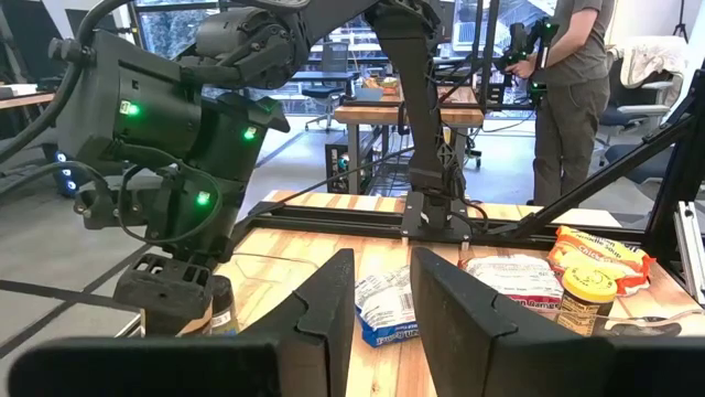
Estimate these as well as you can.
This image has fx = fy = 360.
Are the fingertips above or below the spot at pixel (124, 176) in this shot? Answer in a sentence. In the shot, the fingertips are below the spot at pixel (124, 176).
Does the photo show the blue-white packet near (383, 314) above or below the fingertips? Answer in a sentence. The blue-white packet near (383, 314) appears below the fingertips in the photo.
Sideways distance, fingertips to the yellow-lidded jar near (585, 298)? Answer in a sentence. My estimate is 22.8 cm right.
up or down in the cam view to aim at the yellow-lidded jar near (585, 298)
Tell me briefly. In the picture, down.
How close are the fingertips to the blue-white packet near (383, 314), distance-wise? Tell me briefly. Close to 34.6 cm.
